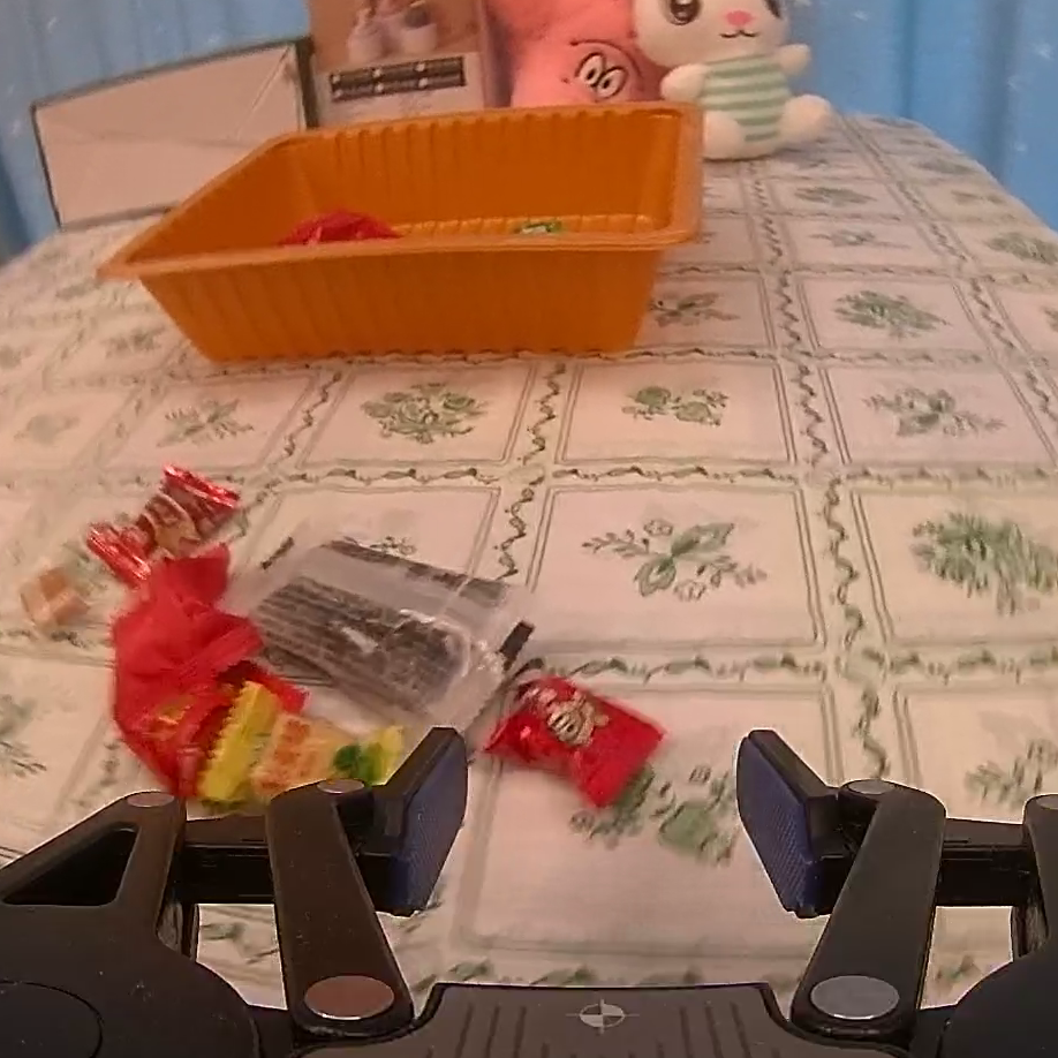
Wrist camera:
If depth is the z coordinate along the optical axis, pointing away from the lens, is the depth of the red wrapper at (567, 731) higher than that of the white rabbit plush at (708, 17)?
no
Printing this photo line by line beginning at the top, would the pink plush at (567, 13) start printing earlier than the red wrapper?
yes
Would the white rabbit plush at (708, 17) mostly fit inside a crop of the image's left half?
no
